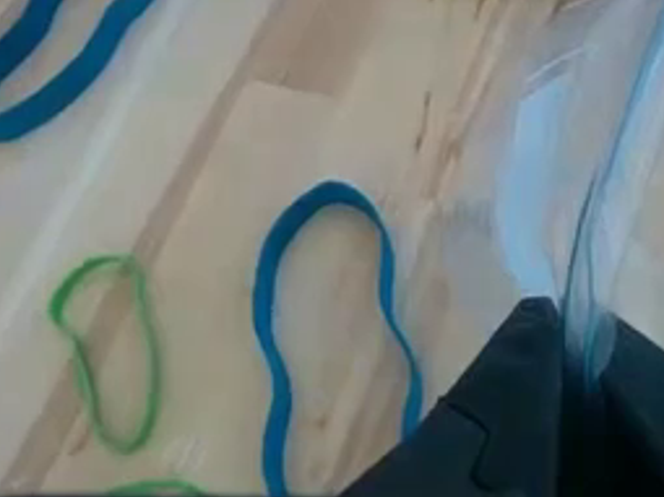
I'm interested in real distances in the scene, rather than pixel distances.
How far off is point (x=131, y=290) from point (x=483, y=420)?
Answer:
about 26.8 centimetres
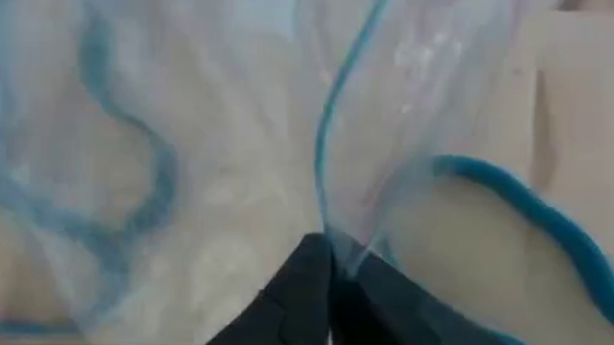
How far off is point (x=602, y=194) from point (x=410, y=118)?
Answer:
about 6.1 centimetres
